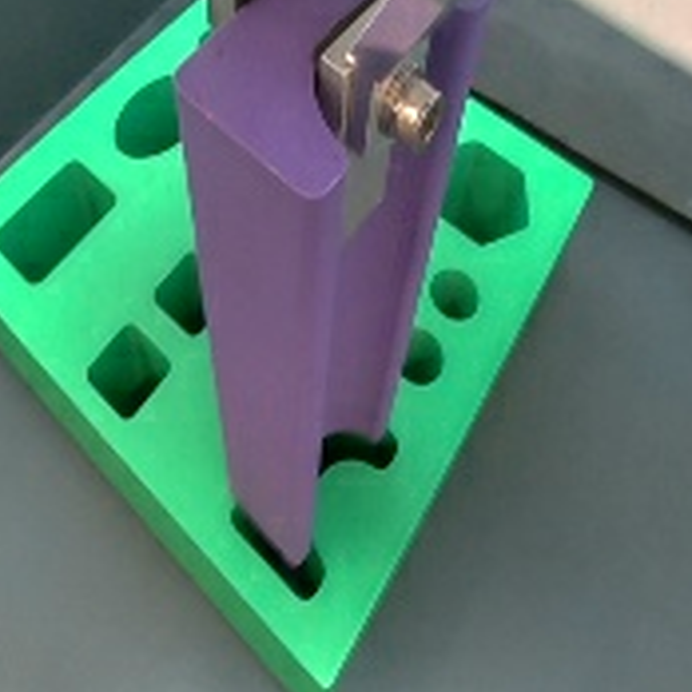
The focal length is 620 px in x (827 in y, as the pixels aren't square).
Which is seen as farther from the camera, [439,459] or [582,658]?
[582,658]

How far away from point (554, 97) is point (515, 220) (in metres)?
0.096

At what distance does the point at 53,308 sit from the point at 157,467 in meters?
0.075

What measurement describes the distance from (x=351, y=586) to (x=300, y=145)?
149 millimetres

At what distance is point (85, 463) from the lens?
28.1 cm

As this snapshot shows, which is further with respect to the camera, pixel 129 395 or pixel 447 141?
pixel 129 395

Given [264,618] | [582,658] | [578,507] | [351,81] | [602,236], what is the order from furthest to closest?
[602,236] > [578,507] > [582,658] > [264,618] > [351,81]

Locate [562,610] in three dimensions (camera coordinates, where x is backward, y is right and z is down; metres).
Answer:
(-0.282, 0.091, 0.084)

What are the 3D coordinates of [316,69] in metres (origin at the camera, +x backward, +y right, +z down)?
(-0.113, -0.006, -0.039)

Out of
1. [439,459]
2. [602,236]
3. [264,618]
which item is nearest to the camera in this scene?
[264,618]

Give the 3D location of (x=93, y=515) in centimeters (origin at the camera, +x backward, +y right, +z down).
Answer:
(-27.1, -11.4, 5.7)

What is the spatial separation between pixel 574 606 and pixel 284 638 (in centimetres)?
13.7

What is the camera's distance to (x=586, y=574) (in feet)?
0.954

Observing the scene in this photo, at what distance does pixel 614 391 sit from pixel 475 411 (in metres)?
0.110

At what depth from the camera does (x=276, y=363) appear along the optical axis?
0.144 meters

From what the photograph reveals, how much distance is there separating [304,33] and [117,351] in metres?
0.176

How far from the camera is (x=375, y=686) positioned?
260 millimetres

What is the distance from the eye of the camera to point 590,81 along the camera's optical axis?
0.376 m

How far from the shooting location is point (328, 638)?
217mm

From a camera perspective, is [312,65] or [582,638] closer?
[312,65]

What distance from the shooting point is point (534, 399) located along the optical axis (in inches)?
12.79

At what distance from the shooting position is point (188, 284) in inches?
11.38

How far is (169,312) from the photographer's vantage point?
0.283m
